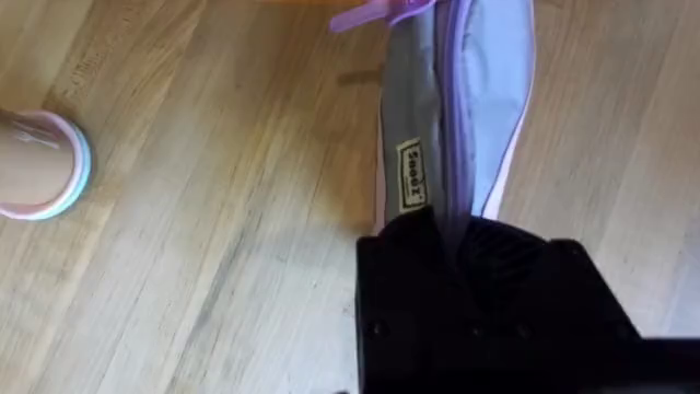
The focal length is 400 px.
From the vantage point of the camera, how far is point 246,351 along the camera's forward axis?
10.57 inches

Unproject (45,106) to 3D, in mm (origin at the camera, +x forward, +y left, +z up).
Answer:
(308, 233, 73)

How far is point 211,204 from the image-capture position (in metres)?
0.285

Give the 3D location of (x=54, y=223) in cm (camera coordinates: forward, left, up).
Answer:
(29.5, 21.7, -1.7)

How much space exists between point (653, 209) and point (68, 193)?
0.393 m

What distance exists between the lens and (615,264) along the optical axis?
0.251m

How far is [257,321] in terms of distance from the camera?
27.0 cm

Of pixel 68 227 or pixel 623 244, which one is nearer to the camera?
pixel 623 244

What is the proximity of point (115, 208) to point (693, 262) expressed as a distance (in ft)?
1.275

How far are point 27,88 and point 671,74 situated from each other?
1.530 feet

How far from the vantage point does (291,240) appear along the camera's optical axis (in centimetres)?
27.5

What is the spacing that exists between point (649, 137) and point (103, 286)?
386mm

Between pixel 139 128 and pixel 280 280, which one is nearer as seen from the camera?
pixel 280 280

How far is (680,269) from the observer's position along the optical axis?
0.247 metres

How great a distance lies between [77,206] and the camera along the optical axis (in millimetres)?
295

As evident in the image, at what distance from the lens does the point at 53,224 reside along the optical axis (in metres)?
0.295

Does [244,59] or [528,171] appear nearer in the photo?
[528,171]

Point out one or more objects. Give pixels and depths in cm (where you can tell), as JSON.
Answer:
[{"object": "lavender bag", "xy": [465, 122]}, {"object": "bench", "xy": [220, 220], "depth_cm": 28.2}]
